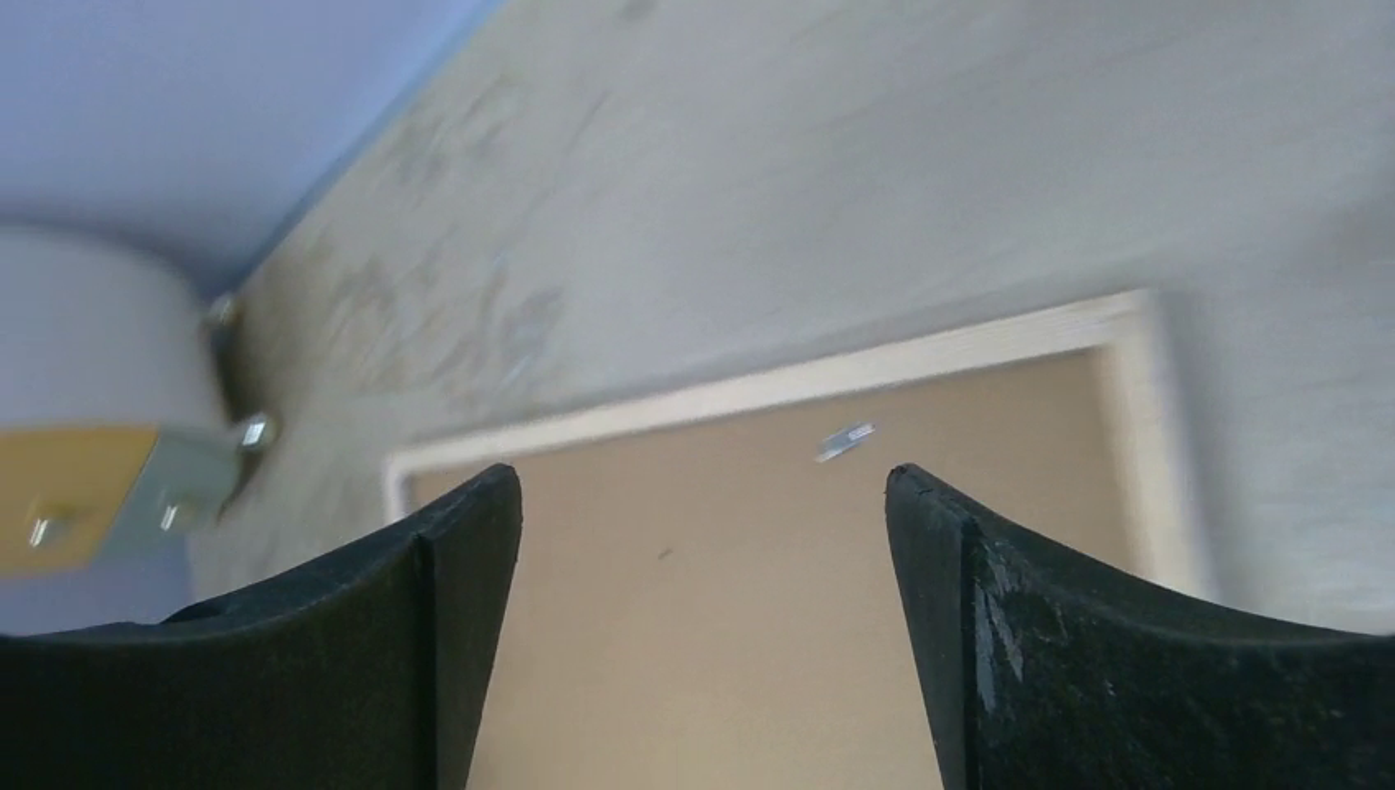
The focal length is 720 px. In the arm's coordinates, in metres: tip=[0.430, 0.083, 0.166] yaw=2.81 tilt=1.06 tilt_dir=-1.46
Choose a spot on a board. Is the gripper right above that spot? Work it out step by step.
Board: at (708, 576)
Where the gripper would land: (949, 451)
Gap right in the image ≈ -0.114 m
Gap up in the image ≈ -0.062 m
Image right, in the arm's axes = (cos(yaw), sin(yaw)) = (cos(2.81), sin(2.81)) = (-0.946, 0.326)
Image up, in the arm's axes = (-sin(yaw), cos(yaw)) = (-0.326, -0.946)
Move = gap right × image right + gap up × image up = -0.114 × (-0.946, 0.326) + (-0.062) × (-0.326, -0.946) = (0.128, 0.021) m
Target = tip + move = (0.430, 0.083) + (0.128, 0.021) = (0.558, 0.104) m
Length of the move = √(0.128² + 0.021²) = 0.130 m
Lined up (within 0.02 m)? 0.130 ≥ 0.02, so no
